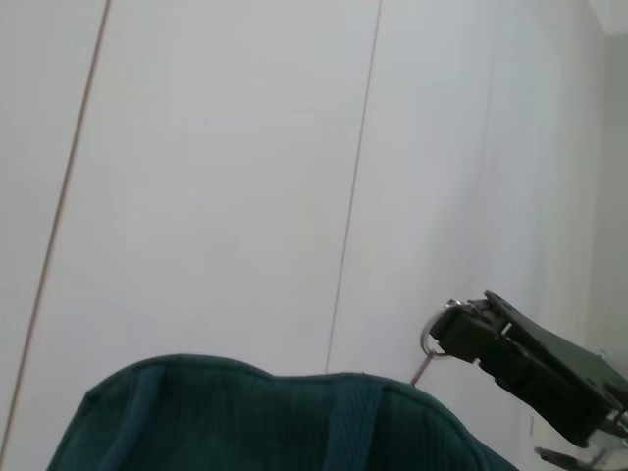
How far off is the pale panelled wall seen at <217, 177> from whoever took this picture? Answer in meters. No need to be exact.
approx. 0.59 m

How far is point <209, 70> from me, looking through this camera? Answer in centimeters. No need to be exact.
approx. 58 cm

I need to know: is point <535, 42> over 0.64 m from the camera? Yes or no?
yes

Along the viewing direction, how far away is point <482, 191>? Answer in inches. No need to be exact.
approx. 41 in

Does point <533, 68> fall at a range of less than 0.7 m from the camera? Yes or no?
no

